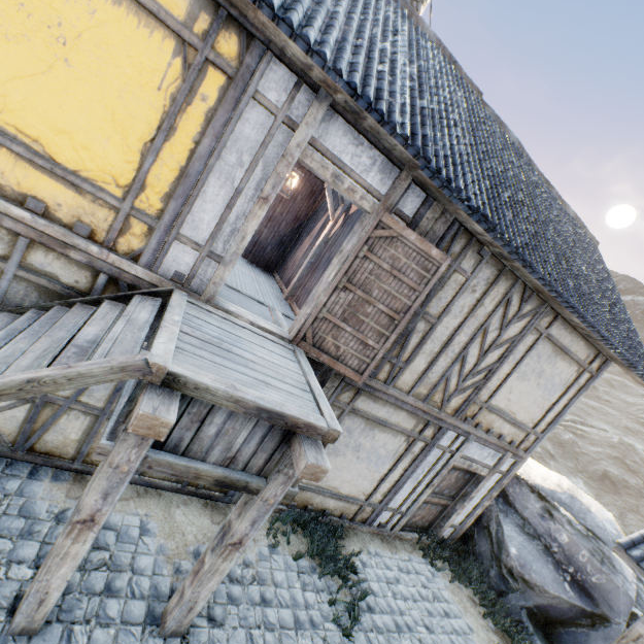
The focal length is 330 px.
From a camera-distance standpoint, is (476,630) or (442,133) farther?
(476,630)

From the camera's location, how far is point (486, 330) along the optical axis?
5771 millimetres

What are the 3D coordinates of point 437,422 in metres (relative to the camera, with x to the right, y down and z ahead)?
(2.21, 1.93, 6.33)

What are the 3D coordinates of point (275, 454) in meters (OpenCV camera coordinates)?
(-0.45, 1.28, 3.18)

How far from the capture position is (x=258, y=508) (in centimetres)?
327

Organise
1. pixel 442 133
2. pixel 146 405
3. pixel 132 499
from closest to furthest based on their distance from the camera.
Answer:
pixel 146 405 → pixel 442 133 → pixel 132 499

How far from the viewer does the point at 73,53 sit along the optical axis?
302 cm

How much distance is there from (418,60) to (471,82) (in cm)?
240

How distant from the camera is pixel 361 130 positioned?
3923 millimetres

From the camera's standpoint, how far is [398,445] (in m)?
6.34

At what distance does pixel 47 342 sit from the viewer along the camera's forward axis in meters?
2.81

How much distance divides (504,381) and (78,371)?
672 centimetres

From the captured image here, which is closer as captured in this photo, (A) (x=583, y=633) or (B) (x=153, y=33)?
(B) (x=153, y=33)

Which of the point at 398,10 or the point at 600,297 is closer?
the point at 398,10

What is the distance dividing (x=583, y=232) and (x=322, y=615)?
35.1ft

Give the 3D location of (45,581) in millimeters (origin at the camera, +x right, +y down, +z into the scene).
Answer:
(-2409, 2266, 2891)

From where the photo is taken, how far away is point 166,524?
4.70 m

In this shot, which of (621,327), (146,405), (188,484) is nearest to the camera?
(146,405)

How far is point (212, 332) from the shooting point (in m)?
3.56

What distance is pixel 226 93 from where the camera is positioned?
135 inches

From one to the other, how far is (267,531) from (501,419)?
5.07 m

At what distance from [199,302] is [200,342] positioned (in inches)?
39.9

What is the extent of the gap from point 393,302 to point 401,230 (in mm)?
979
